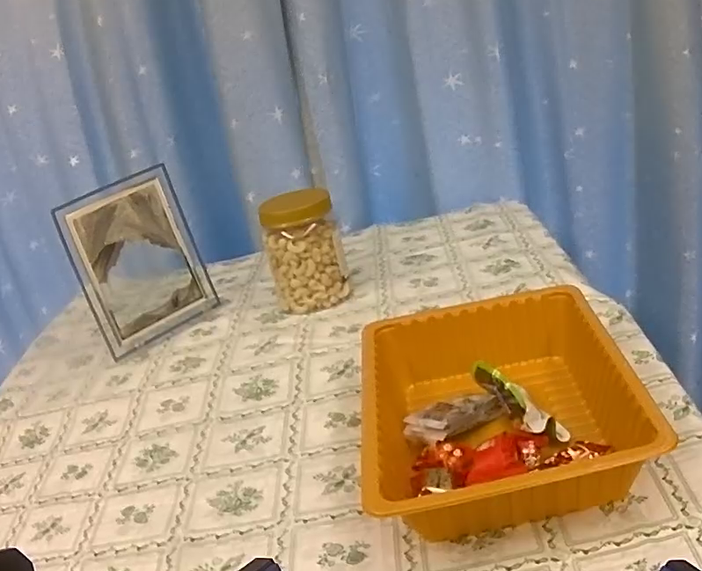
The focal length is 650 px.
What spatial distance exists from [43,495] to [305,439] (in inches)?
11.77

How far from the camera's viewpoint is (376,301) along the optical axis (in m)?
0.829

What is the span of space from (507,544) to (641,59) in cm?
92.6

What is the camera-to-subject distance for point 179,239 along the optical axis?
90.6 cm

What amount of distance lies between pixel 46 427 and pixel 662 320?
1.108 m

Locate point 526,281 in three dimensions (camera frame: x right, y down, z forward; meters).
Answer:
(0.214, -0.008, 0.796)

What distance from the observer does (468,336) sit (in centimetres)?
63.3

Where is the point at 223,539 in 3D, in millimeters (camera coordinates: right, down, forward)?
(-110, 202, 507)

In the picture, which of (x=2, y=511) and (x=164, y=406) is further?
(x=164, y=406)

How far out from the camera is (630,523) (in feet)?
1.352

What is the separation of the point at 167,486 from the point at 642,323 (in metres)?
1.034

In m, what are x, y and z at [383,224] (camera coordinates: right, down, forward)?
(0.053, -0.101, 1.100)

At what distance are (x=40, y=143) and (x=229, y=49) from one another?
39.1cm

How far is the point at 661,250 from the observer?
1.153 m

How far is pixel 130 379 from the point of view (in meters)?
0.800

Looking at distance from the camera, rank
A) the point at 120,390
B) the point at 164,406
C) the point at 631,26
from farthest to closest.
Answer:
1. the point at 631,26
2. the point at 120,390
3. the point at 164,406

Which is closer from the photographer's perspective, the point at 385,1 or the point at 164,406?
the point at 164,406

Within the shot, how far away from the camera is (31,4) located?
3.216 ft

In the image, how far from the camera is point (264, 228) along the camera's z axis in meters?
0.841

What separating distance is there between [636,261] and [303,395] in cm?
83.0

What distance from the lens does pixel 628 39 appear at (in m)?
1.035

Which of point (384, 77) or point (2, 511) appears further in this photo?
point (384, 77)

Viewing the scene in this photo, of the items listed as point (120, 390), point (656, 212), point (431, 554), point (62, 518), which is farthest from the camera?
point (656, 212)
